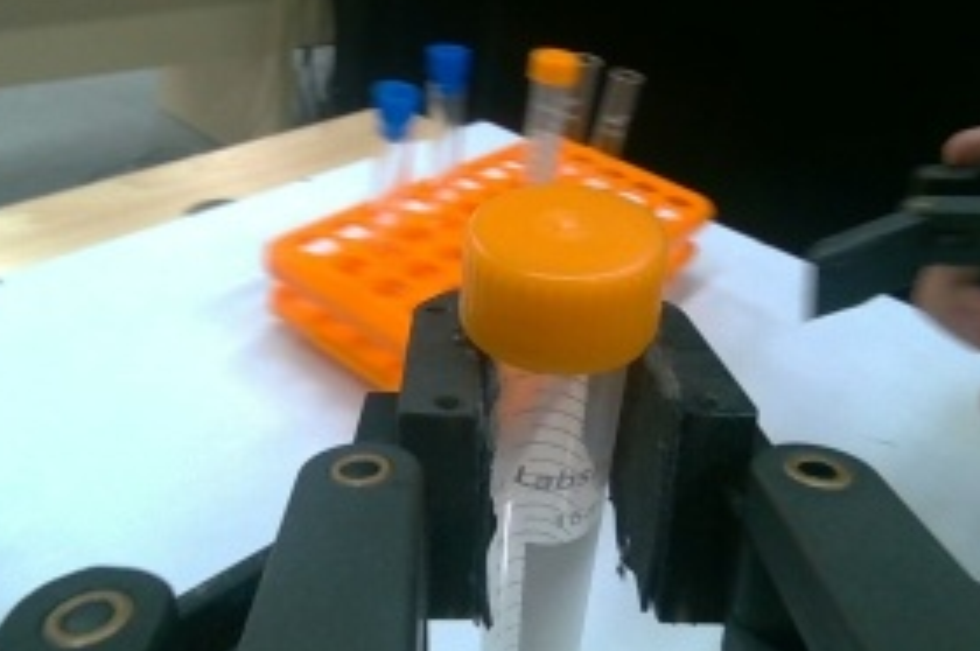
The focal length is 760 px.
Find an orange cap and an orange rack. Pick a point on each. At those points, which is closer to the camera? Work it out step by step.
Orange cap: at (565, 246), depth ~ 8.6 cm
Orange rack: at (365, 264), depth ~ 34.0 cm
Compare the depths: 8.6 < 34.0
Answer: orange cap
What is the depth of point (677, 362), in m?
0.087
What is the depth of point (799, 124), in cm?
100.9
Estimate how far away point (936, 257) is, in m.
0.231
